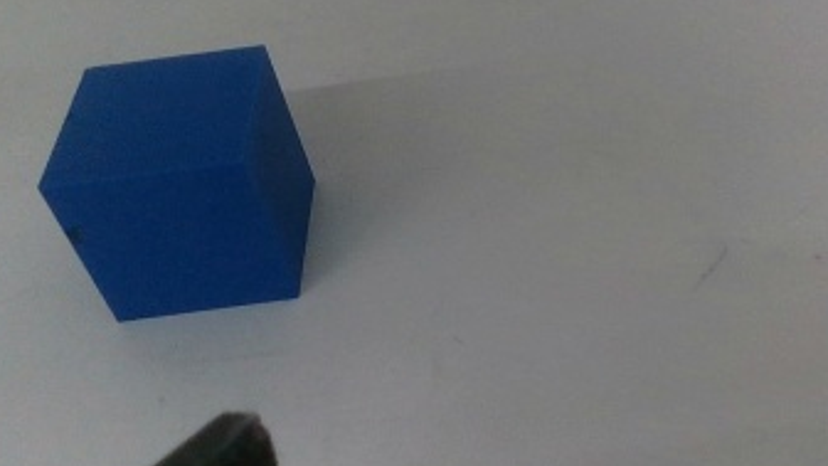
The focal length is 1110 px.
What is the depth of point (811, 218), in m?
0.31
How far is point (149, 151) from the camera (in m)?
0.28
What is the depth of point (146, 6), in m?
0.43
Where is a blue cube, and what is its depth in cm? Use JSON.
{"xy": [178, 176], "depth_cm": 27.5}
